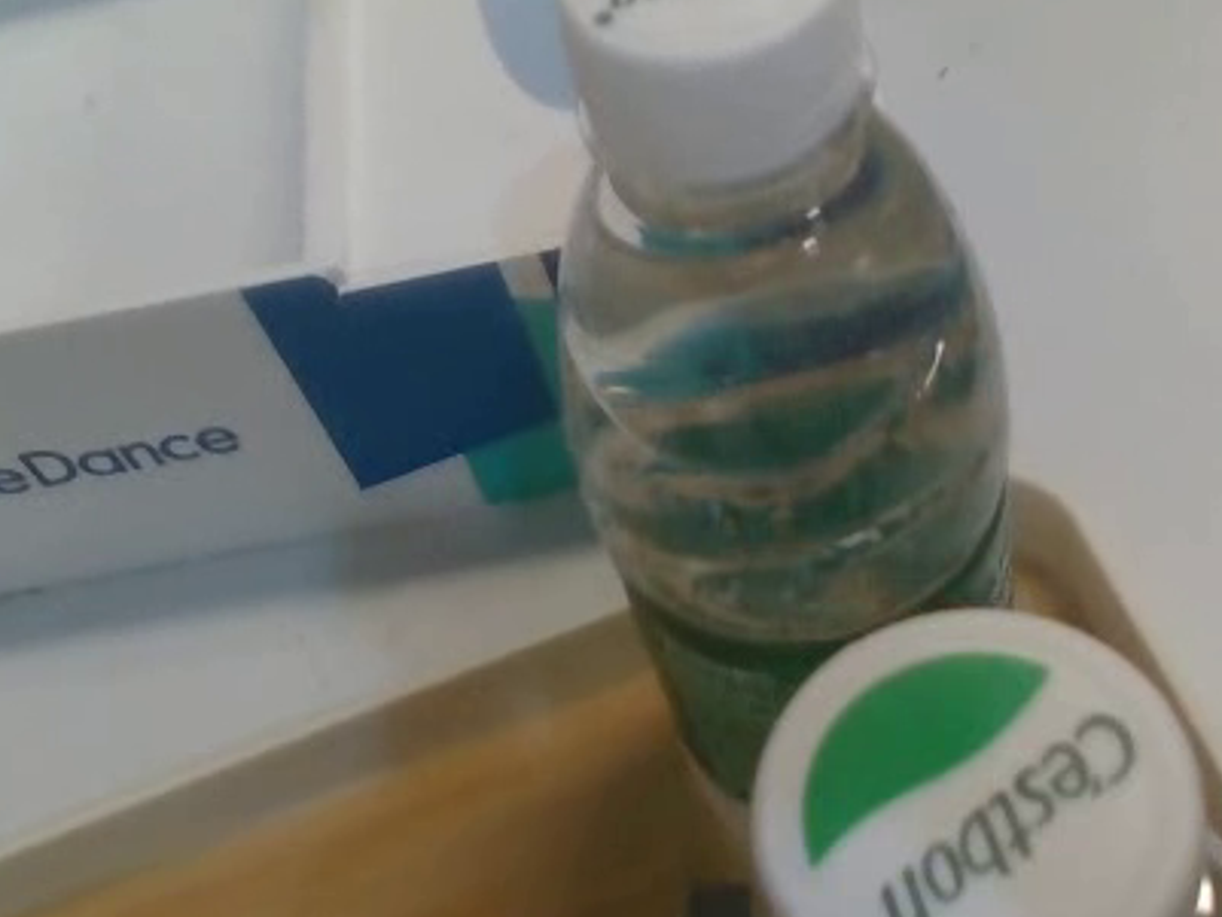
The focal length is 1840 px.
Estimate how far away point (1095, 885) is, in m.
0.13
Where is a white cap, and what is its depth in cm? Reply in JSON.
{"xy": [717, 50], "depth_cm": 18.3}
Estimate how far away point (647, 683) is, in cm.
36.9
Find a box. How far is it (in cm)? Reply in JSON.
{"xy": [19, 333], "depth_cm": 34.1}
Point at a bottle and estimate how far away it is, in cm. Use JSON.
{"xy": [784, 370], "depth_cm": 22.0}
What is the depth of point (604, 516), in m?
0.25
